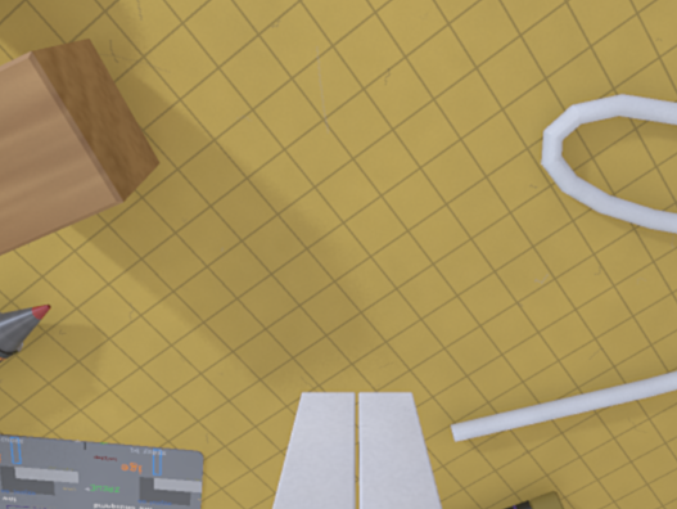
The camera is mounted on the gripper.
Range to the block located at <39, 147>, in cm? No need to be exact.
16 centimeters

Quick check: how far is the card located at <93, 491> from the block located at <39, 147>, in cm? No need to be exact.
16 centimeters

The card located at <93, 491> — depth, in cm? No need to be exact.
25 centimeters

